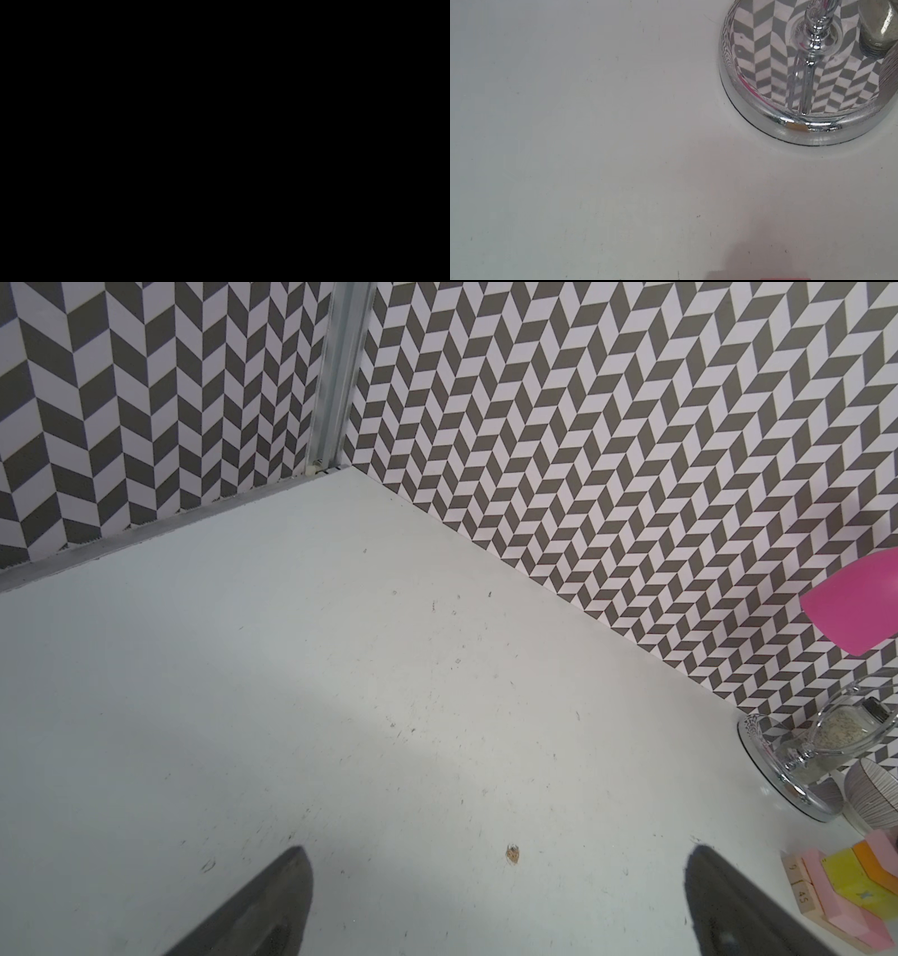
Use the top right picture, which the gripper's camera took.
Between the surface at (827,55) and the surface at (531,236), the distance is 24.7 centimetres.
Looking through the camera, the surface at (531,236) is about 23.4 centimetres away.
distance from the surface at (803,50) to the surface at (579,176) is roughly 19.1 centimetres
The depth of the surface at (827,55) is 21.8 centimetres.
